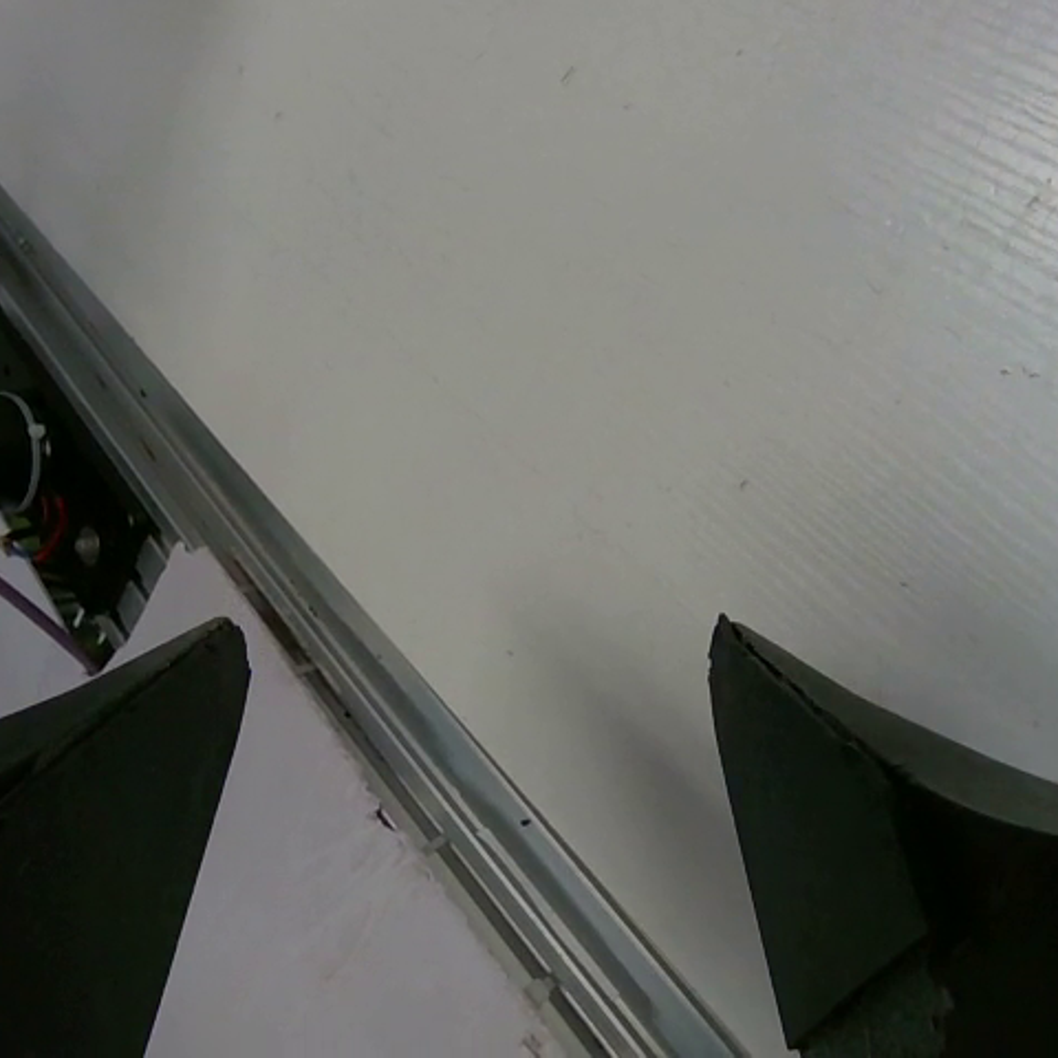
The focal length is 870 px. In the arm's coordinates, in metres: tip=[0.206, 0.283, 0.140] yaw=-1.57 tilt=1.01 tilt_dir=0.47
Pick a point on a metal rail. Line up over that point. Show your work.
Metal rail: at (318, 640)
Spot straight below the gripper: (746, 591)
Gap right in the picture: about -0.188 m
Gap up in the picture: about -0.031 m
Picture right, in the arm's axes = (cos(yaw), sin(yaw)) = (cos(-1.57), sin(-1.57)) = (0.001, -1.000)
Picture up, in the arm's axes = (-sin(yaw), cos(yaw)) = (1.000, 0.001)
Move = gap right * picture right + gap up * picture up = -0.188 * (0.001, -1.000) + (-0.031) * (1.000, 0.001) = (-0.031, 0.188) m
Target = tip + move = (0.206, 0.283) + (-0.031, 0.188) = (0.175, 0.471) m
Length of the move = sqrt((-0.031)^2 + 0.188^2) = 0.191 m
Lined up before moving (within 0.02 m)? 0.191 >= 0.02, so no
